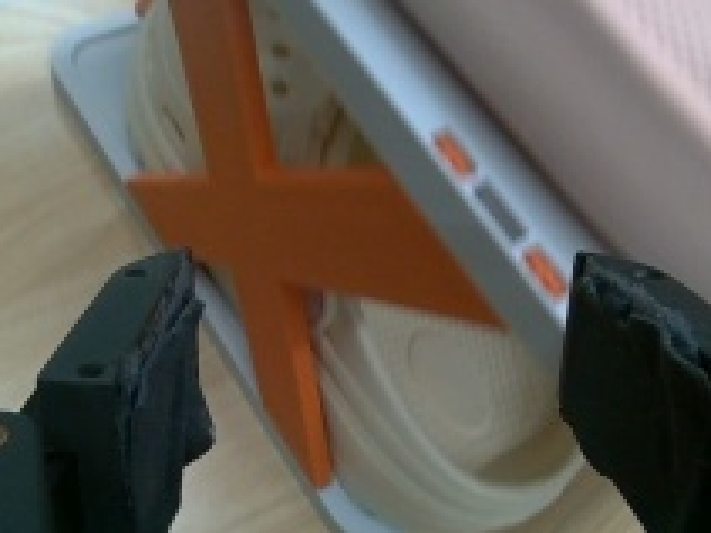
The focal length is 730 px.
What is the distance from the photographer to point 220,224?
0.226m

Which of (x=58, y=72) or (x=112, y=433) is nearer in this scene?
(x=112, y=433)

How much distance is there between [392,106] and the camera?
0.135 meters

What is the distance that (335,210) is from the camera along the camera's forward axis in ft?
0.551

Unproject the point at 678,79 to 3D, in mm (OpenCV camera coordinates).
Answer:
(49, -29, 116)

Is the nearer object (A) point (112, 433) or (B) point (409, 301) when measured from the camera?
(A) point (112, 433)

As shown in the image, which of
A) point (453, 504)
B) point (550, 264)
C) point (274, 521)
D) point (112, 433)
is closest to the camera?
point (112, 433)

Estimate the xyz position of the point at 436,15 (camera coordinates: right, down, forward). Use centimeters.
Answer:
(1.4, -4.5, 13.4)

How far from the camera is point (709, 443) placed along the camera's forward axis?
0.245 feet

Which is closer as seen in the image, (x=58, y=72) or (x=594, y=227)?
(x=594, y=227)

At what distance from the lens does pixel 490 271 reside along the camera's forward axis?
0.130 m

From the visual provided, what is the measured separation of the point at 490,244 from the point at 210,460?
0.564ft

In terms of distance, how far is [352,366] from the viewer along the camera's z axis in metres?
0.230

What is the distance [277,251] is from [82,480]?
131 millimetres

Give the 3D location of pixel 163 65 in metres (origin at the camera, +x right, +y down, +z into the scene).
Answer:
(-0.072, -0.074, 0.271)

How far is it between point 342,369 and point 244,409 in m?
0.062

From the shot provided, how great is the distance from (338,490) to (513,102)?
0.171 metres

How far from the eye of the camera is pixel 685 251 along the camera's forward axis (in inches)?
4.67

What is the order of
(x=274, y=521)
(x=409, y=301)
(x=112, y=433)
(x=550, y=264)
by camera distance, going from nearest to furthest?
(x=112, y=433) → (x=550, y=264) → (x=409, y=301) → (x=274, y=521)

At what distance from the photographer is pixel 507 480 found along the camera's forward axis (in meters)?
0.228

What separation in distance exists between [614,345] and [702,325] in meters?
0.011

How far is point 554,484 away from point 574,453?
1.2cm

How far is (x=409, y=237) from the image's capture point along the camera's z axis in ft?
0.487
